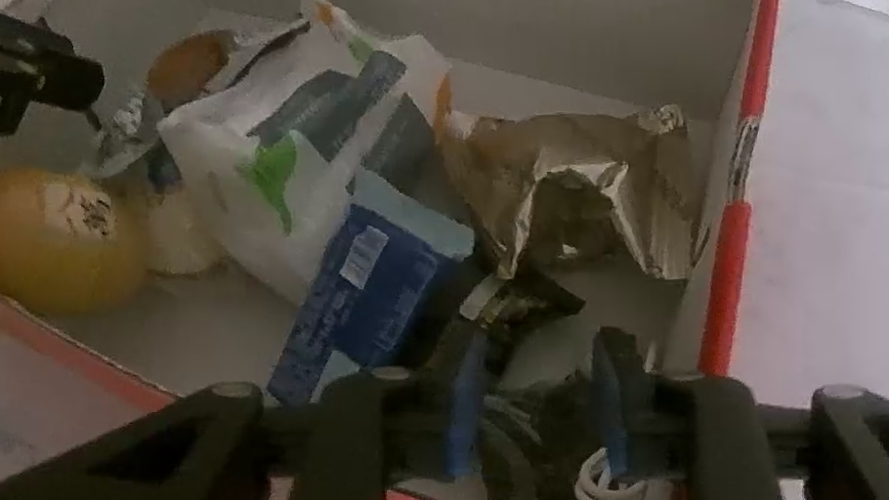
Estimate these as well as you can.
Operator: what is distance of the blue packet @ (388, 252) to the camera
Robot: The blue packet @ (388, 252) sits about 220 mm away.
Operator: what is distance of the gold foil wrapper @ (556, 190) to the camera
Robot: The camera is 242 mm from the gold foil wrapper @ (556, 190).
